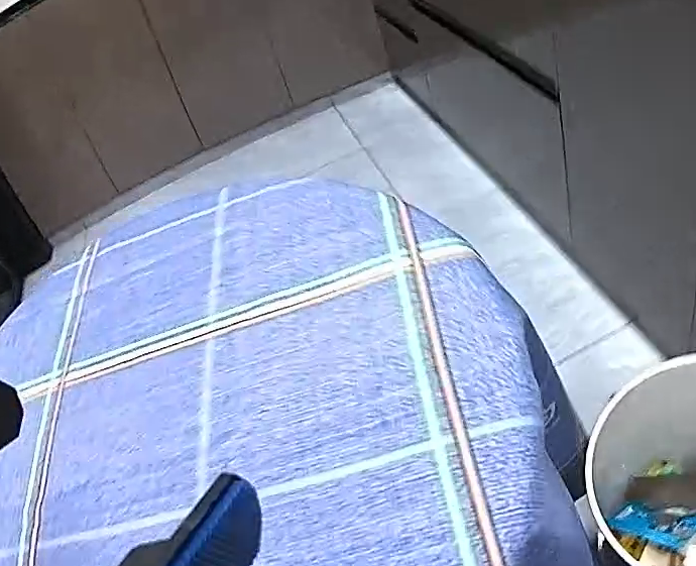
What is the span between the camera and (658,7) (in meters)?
0.562

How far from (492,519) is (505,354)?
10.7 centimetres

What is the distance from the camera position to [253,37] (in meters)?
1.702

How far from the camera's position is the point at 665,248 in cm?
77.5

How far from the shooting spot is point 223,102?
70.76 inches

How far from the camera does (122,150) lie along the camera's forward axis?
5.865 feet

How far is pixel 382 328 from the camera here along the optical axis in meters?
0.412

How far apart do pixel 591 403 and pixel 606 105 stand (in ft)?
1.566

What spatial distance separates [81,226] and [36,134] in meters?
0.340

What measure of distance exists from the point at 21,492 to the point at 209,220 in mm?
298

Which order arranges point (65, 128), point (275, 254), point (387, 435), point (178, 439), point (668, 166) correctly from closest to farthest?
1. point (387, 435)
2. point (178, 439)
3. point (275, 254)
4. point (668, 166)
5. point (65, 128)

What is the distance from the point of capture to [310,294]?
18.16 inches

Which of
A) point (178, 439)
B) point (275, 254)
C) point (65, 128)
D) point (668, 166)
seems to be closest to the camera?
point (178, 439)

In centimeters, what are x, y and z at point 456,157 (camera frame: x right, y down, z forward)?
(26.4, -31.3, 152.1)

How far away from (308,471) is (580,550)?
0.595ft

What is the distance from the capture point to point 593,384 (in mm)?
959

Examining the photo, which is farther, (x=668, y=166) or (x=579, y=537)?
(x=668, y=166)

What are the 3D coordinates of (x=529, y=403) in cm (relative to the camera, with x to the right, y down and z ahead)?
(10.2, 6.9, 34.0)

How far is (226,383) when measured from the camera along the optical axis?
0.426m

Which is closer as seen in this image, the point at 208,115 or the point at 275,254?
the point at 275,254

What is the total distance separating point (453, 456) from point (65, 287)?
1.472 ft

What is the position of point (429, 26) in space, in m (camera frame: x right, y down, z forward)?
(0.162, -0.588, 1.341)

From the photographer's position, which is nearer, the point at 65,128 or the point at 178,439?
the point at 178,439
